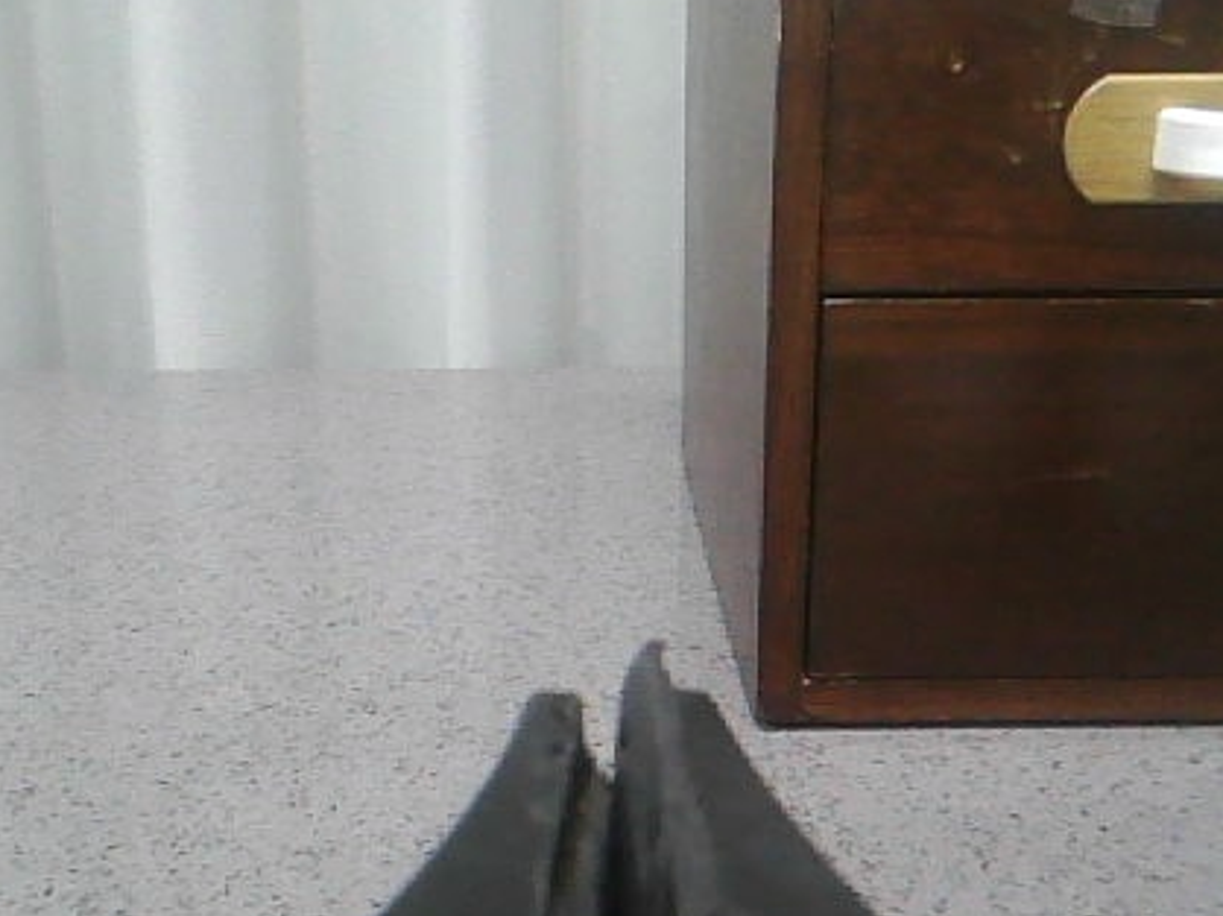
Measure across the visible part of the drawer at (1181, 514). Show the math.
Real size ~ 9.9 cm
Endpoints: (1180, 298), (1183, 678)
Apparent size = sqrt((1183 - 1180)**2 + (678 - 298)**2) = 380 px
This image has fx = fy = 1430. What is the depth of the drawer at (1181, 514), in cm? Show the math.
Distance = focal length * real size / apparent size = 1430 * 9.9 / 380 = 37.3 cm
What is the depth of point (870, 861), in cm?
31.6
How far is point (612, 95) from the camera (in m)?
0.751
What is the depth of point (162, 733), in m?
0.375
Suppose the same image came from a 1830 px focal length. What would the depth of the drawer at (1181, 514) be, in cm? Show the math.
Distance = focal length * real size / apparent size = 1830 * 9.9 / 380 = 47.7 cm
